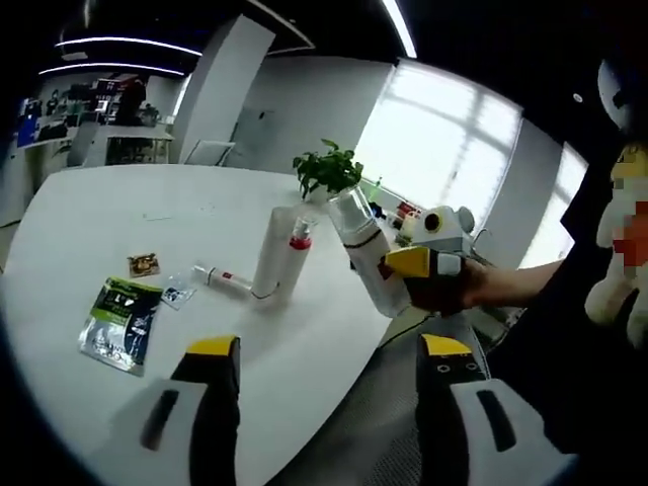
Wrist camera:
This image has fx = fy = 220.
How far does the camera sit from the point at (379, 302)?
(A) 4 cm
(B) 8 cm
(C) 40 cm
(D) 18 cm
Answer: (D)
Guess how far the small white tube located at (220, 278) is from the lens.
(A) 33 cm
(B) 17 cm
Answer: (A)
What's the 3D distance the point at (456, 356) to the small white tube located at (220, 278)?
(A) 36 cm
(B) 18 cm
Answer: (A)
Give me the range from the camera to the point at (152, 195).
(A) 51 cm
(B) 102 cm
Answer: (A)
the camera and the point at (322, 62) less than 100 cm apart?
(A) No
(B) Yes
Answer: (A)
Depth of the point at (456, 356) from the viewer?
(A) 8 cm
(B) 2 cm
(C) 5 cm
(D) 3 cm
Answer: (A)
The point at (404, 206) is how far from the camera?
(A) 253 cm
(B) 144 cm
(C) 444 cm
(D) 82 cm
Answer: (B)
Estimate the real-world distance between the point at (332, 315) and the point at (469, 144).
(A) 250 cm
(B) 421 cm
(C) 710 cm
Answer: (A)
